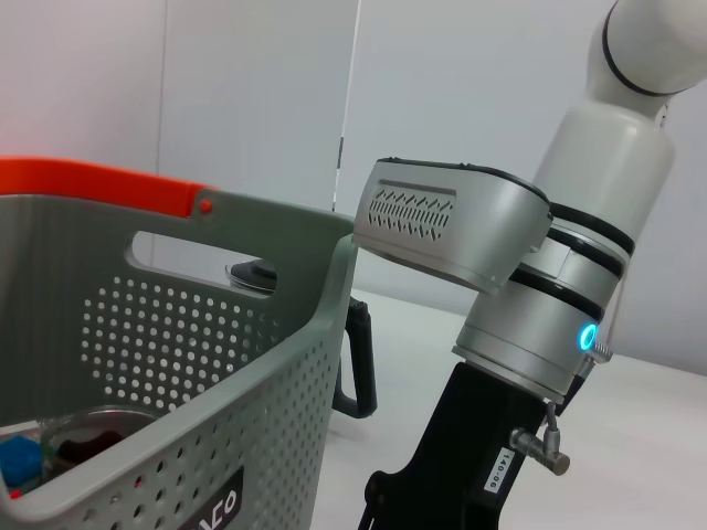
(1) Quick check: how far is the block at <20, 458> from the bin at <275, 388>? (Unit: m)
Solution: About 0.24 meters apart.
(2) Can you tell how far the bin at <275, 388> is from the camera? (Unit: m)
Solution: Roughly 0.28 meters from the viewpoint.
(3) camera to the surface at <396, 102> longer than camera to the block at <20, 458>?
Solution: yes
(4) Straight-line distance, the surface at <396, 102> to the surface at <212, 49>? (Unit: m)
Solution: ~0.34 meters
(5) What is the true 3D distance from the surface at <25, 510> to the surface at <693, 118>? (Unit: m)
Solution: About 0.81 meters.
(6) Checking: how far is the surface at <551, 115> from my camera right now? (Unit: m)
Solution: Looks like 0.83 meters.
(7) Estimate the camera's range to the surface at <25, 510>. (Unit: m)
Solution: About 0.15 meters from the camera.
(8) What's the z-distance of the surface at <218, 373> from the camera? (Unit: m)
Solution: Depth: 0.45 meters.
